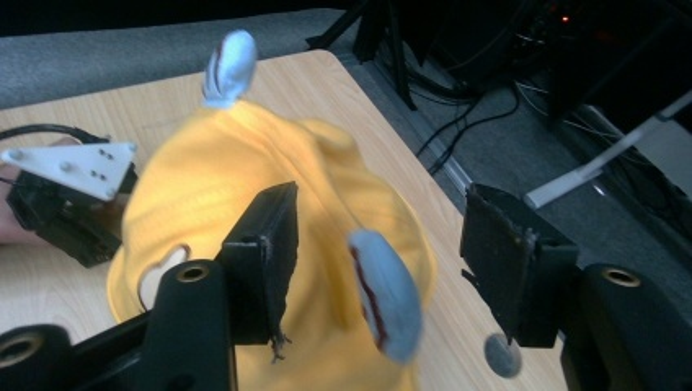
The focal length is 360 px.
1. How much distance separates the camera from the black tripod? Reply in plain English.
Maybe 60.0 inches.
